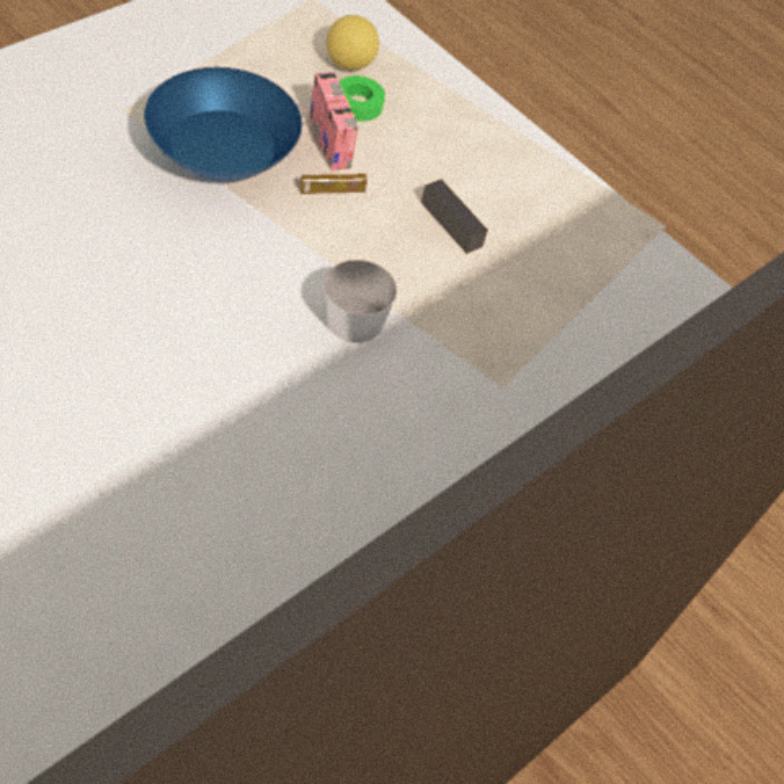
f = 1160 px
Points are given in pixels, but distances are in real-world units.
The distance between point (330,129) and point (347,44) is 0.150 m.
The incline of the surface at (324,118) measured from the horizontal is 89°.
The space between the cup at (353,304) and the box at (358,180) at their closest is 0.150 m.
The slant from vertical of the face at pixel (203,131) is 90°.
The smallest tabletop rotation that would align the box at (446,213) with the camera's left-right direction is 55°.
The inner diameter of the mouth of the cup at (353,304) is 0.072 m.
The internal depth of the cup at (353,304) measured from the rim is 0.050 m.
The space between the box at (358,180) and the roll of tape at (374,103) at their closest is 0.111 m.
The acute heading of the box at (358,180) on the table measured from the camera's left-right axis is 11°.
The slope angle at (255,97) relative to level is 54°.
